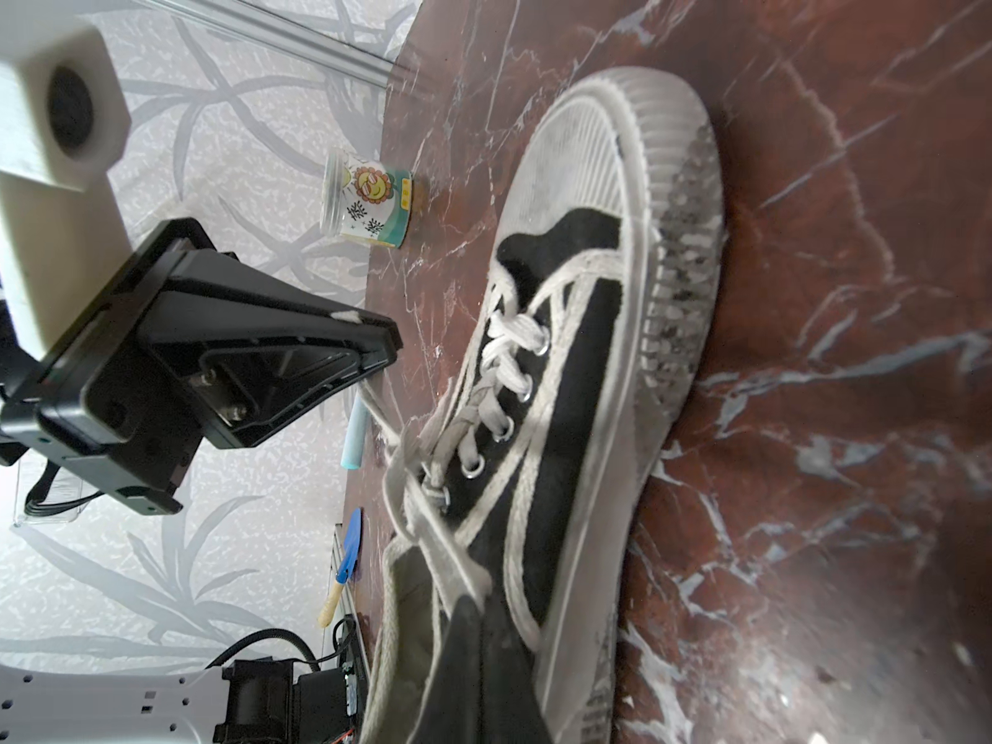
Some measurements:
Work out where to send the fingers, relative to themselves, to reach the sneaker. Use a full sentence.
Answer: Reaching the sneaker means the fingers travel 1.2 cm to the right, 0.4 cm up and 3.4 cm forward.
